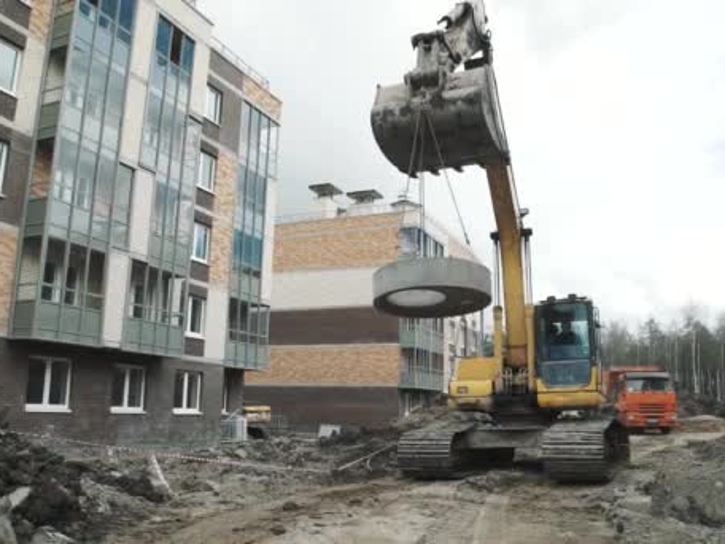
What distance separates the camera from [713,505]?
9.49m

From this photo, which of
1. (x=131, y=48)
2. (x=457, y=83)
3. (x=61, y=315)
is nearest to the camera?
(x=457, y=83)

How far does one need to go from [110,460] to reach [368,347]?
90.9 ft

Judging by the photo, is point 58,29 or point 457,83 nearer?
point 457,83

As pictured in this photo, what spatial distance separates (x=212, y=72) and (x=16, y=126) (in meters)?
10.4

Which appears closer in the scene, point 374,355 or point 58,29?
point 58,29

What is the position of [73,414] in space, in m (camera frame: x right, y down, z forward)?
(-8.03, 3.96, 19.78)

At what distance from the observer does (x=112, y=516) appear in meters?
9.99

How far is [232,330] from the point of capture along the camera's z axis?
96.2 ft

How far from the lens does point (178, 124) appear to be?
24.6 metres

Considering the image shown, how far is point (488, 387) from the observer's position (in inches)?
572

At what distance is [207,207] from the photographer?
2758 centimetres

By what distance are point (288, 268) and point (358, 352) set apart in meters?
8.09

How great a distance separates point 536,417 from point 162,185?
1482 cm

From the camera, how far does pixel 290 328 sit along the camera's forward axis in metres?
46.8

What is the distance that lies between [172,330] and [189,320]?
331 cm

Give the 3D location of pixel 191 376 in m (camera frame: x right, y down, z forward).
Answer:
(-6.31, 3.85, 26.21)

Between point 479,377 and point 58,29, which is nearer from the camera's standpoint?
point 479,377

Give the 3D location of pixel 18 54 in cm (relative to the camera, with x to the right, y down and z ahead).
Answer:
(-946, -596, 1955)

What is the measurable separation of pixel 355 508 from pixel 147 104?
16662mm

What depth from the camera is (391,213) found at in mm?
45229

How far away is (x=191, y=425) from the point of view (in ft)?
82.6

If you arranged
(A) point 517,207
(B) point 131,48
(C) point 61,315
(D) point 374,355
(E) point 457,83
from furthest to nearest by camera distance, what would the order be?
(D) point 374,355, (B) point 131,48, (C) point 61,315, (A) point 517,207, (E) point 457,83
